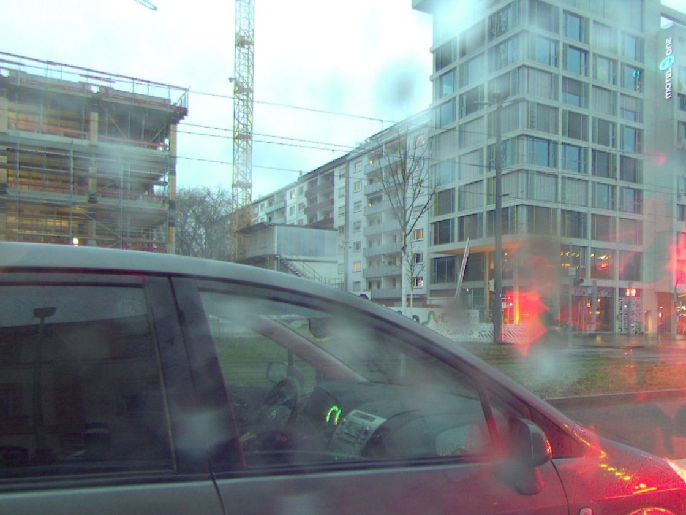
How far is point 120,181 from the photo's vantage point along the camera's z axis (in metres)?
48.8

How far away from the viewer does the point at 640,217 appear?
2494 inches

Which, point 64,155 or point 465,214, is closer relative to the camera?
point 64,155

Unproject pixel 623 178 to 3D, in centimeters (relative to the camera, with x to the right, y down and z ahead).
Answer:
(2907, -781, 6247)

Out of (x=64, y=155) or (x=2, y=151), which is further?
(x=64, y=155)

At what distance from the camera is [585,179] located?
196 ft

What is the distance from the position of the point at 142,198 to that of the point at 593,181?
42.6m

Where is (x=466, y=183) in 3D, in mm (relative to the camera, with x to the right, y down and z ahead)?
(12636, -7196, 62190)

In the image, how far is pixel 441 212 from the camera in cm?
6532

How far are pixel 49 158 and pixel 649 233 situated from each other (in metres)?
57.5

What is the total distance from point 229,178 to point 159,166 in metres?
20.2

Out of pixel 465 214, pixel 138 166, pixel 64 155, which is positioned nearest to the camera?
pixel 64 155

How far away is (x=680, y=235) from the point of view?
64.5m

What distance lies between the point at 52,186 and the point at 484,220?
3797cm

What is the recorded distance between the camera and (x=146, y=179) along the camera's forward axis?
43.3 m

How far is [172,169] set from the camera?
45.2 metres

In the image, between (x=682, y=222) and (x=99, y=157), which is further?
(x=682, y=222)

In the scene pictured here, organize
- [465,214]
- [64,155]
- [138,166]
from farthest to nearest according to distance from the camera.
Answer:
[465,214], [138,166], [64,155]

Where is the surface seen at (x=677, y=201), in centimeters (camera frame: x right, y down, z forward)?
(3567, -571, 6403)

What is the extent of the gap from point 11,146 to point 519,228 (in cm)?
4101

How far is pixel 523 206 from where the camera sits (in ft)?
183

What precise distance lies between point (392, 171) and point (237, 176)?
58.3m

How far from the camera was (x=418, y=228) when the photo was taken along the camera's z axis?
77032 mm
